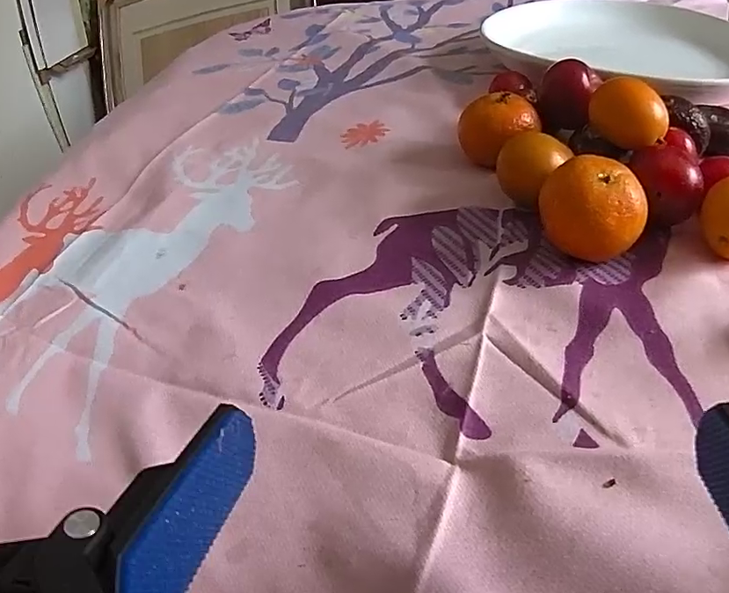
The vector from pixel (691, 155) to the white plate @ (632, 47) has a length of 24.9 centimetres.
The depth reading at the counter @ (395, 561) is 14.0 centimetres.
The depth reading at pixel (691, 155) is 23.5 centimetres.
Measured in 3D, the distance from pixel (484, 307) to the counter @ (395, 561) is 10.9 centimetres.
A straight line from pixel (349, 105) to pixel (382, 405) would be 27.3 centimetres long.
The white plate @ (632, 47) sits 41.3 centimetres from the camera.
